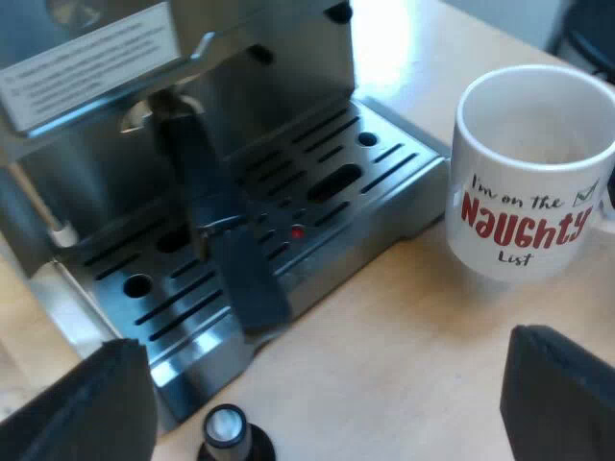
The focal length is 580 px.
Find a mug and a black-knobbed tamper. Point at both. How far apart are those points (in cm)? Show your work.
Mug: pixel (528, 182), depth ≈ 29.2 cm
Black-knobbed tamper: pixel (227, 432), depth ≈ 31.1 cm
Difference in the image plane ≈ 20.1 cm
Depth difference = 31.1 - 29.2 = 1.9 cm
Straight-line distance = sqrt(difference in the image plane^2 + depth difference^2) = sqrt(20.1^2 + 1.9^2) = 20.2 cm
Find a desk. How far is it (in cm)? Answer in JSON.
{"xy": [404, 327], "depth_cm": 43.2}
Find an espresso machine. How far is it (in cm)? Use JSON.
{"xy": [240, 86], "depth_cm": 42.4}
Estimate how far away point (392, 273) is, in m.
0.463
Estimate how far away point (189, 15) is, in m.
0.231
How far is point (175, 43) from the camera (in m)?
0.234
